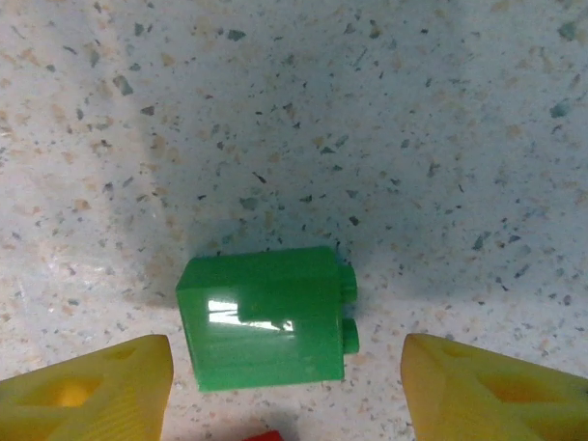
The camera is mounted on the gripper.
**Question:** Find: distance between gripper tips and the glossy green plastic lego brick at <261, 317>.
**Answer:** Approximately 1.2 centimeters.

